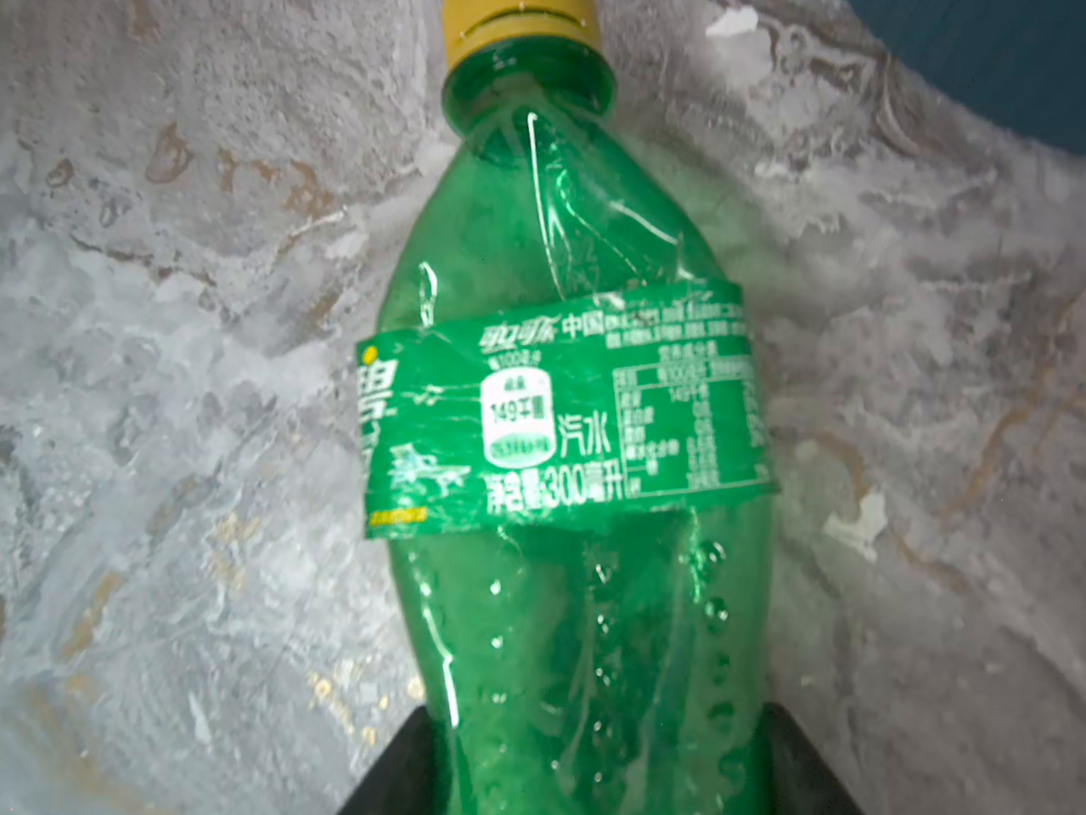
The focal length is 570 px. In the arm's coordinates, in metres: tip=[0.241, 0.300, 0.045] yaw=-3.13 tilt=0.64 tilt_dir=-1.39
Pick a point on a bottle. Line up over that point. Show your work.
Bottle: pixel (570, 469)
Where the gripper would land: (588, 737)
Error right in the image ≈ 0.000 m
Error up in the image ≈ 0.040 m
Image right, in the arm's axes = (cos(yaw), sin(yaw)) = (cos(-3.13), sin(-3.13)) = (-1.000, -0.012)
Image up, in the arm's axes = (-sin(yaw), cos(yaw)) = (0.012, -1.000)
Move = error right · image right + error up · image up = 0.000 · (-1.000, -0.012) + 0.040 · (0.012, -1.000) = (0.000, -0.040) m
New position = tip + move = (0.241, 0.300) + (0.000, -0.040) = (0.241, 0.260) m
Length of the move = √(0.000² + (-0.040)²) = 0.040 m
Already lined up (within 0.02 m)? 0.040 ≥ 0.02, so no
